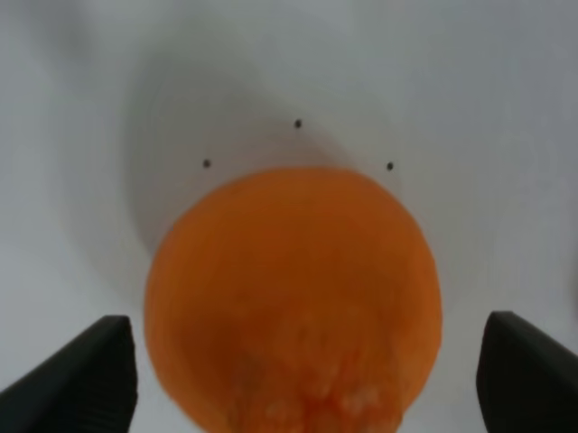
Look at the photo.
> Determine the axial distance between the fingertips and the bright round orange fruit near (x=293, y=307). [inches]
0.5
